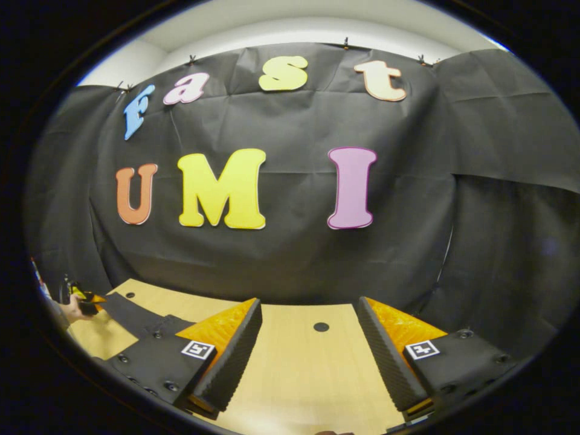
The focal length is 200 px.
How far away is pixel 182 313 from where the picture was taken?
0.574 m

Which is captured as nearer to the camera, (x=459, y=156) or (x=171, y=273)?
(x=459, y=156)

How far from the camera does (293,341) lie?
0.475 metres

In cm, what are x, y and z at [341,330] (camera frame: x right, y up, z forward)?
(15.6, -42.1, 51.7)

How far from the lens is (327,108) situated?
0.611 m

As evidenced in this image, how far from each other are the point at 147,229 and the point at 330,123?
892 mm

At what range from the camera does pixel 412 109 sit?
55.2cm

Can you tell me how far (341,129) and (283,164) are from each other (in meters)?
0.254

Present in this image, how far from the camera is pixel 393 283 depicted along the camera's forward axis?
65.9cm

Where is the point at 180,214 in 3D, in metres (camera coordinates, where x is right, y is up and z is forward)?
(-0.433, 0.017, 0.676)

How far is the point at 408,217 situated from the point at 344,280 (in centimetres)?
36.9

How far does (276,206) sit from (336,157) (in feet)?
0.912

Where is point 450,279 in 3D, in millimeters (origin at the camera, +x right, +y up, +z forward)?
(662, -295, 563)

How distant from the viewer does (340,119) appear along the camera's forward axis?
0.610 m

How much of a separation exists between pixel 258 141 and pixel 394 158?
0.492 m

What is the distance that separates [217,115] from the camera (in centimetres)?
62.3

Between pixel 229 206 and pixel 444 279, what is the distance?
0.939 m

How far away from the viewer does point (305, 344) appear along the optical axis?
460 mm

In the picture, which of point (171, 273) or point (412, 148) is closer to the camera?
point (412, 148)

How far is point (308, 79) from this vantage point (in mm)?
597
